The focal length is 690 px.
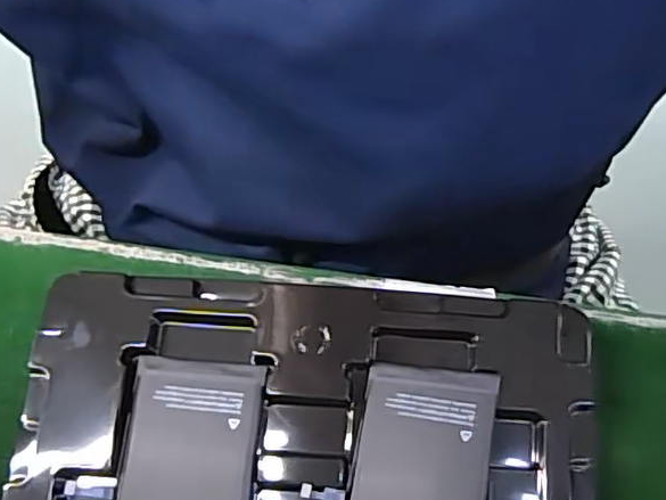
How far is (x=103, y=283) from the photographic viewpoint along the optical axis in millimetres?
284

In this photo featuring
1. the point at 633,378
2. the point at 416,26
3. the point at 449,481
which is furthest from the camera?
the point at 633,378

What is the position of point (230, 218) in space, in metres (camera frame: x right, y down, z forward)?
(-0.047, -0.013, 0.339)

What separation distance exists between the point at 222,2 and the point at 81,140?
17.4 centimetres

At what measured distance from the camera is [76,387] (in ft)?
0.88

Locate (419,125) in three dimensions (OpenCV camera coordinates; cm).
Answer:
(3.0, -4.0, 23.9)

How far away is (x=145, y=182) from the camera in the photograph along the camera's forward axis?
0.35 meters

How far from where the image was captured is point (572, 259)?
0.47 metres

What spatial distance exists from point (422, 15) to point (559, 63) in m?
0.05

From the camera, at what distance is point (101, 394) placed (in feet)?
0.88

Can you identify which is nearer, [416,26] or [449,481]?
[416,26]

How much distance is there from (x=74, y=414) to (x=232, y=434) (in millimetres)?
60

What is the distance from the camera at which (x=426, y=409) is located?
0.26 meters

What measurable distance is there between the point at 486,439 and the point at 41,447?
166mm

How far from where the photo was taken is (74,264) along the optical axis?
0.33 metres

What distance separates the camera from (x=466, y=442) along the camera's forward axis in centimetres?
24.9

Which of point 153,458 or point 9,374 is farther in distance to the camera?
point 9,374

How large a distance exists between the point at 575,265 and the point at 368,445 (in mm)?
271

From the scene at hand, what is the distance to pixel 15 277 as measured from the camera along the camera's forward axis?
1.069 feet

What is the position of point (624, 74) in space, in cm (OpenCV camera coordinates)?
(10.0, -5.8, 24.0)

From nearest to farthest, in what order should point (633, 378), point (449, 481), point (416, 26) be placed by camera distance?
point (416, 26)
point (449, 481)
point (633, 378)

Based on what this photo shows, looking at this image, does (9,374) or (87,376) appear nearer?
(87,376)

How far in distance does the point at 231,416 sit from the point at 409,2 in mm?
159
